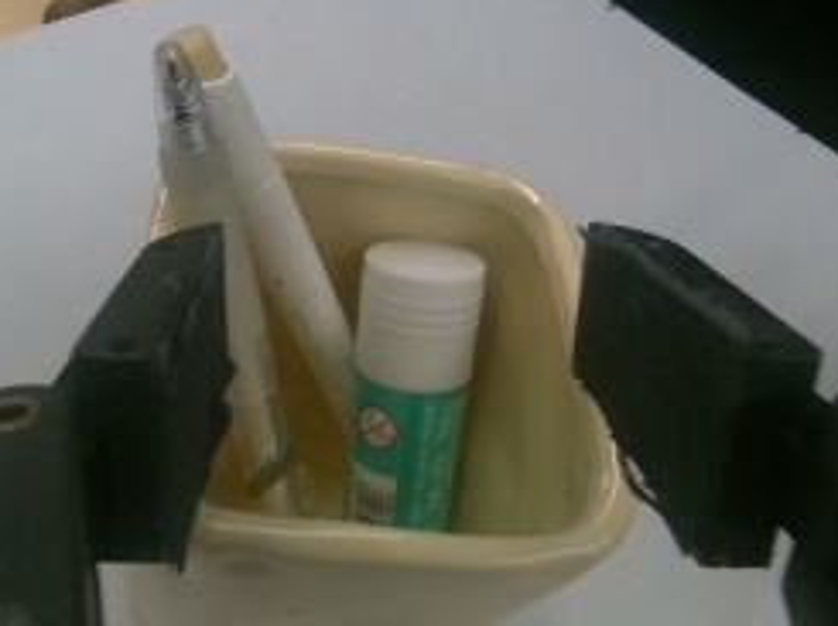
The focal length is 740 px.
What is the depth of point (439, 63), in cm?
36.1
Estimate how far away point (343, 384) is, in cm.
15.9
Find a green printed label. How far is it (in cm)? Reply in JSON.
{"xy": [405, 422], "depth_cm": 15.5}
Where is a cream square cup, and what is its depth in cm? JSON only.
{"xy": [326, 596], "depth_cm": 11.6}
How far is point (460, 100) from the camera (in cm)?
34.7
